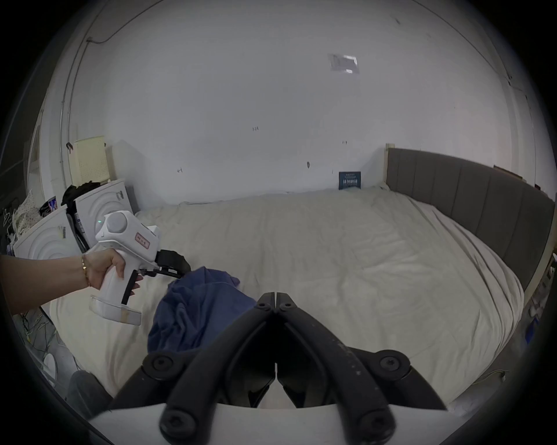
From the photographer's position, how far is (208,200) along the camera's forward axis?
1.191m

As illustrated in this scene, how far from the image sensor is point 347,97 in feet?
2.830

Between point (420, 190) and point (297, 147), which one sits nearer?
point (420, 190)

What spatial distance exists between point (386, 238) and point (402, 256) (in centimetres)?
9.7

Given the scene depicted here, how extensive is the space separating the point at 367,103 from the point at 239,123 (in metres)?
0.924

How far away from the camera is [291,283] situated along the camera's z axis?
1.194ft

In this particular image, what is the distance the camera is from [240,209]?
2.788 ft

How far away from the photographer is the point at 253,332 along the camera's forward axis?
0.066 m

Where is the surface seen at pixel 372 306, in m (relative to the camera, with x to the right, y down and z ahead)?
(0.192, 0.172, 0.273)

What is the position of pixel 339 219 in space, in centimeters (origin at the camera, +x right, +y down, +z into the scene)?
(24.2, -1.3, 62.4)

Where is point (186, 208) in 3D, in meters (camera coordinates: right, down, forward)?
(-0.611, -0.097, 0.980)

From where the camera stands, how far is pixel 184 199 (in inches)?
47.03

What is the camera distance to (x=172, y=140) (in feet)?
3.258

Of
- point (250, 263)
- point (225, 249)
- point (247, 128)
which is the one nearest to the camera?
point (250, 263)

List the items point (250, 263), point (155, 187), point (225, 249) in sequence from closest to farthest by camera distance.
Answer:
1. point (250, 263)
2. point (225, 249)
3. point (155, 187)

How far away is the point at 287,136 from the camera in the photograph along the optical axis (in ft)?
3.296

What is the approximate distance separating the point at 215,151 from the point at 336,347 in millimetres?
1231

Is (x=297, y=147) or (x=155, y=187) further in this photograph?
(x=155, y=187)

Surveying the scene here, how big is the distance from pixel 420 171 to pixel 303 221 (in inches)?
27.41

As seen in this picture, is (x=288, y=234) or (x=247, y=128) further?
(x=247, y=128)

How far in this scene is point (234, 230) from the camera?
24.82 inches

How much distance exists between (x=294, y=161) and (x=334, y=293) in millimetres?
944

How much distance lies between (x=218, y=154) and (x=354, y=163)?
98.0 centimetres
